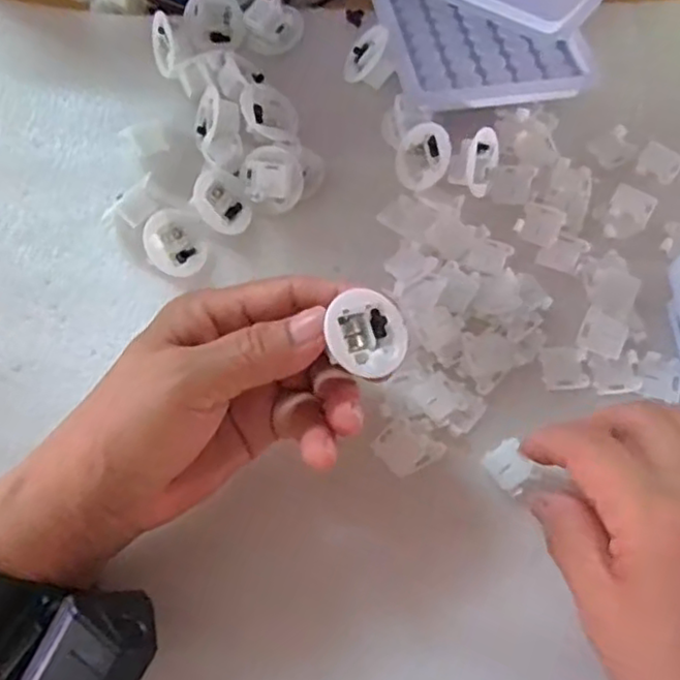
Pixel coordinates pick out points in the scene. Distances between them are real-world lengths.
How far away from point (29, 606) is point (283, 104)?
261mm

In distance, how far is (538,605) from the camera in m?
0.282

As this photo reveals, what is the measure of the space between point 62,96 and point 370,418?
24.6cm

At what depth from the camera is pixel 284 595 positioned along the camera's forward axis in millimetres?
298

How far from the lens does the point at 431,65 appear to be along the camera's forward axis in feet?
1.124

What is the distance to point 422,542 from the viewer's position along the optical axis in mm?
296

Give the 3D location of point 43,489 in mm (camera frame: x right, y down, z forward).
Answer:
(-106, 53, 242)

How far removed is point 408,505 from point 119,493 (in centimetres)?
12.3

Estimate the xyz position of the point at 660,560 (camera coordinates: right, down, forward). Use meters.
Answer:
(0.101, 0.070, 0.215)

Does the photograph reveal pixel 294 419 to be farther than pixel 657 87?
No

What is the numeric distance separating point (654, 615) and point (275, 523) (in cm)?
15.4

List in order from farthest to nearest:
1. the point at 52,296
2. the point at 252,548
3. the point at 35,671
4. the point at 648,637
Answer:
the point at 52,296
the point at 252,548
the point at 35,671
the point at 648,637

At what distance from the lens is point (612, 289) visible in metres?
0.317

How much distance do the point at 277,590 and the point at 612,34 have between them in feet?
1.112

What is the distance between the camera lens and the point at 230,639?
0.293m

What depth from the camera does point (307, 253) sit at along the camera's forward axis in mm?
337

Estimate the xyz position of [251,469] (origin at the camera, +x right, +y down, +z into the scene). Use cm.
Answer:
(-3.9, 5.7, 29.8)

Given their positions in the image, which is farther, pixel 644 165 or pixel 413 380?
pixel 644 165

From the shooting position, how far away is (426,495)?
0.299m

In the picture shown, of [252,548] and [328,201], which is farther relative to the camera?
[328,201]

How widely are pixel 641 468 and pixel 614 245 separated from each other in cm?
13.4

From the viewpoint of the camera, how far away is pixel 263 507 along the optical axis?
299 millimetres

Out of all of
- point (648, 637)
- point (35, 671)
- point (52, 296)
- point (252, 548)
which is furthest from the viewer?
point (52, 296)
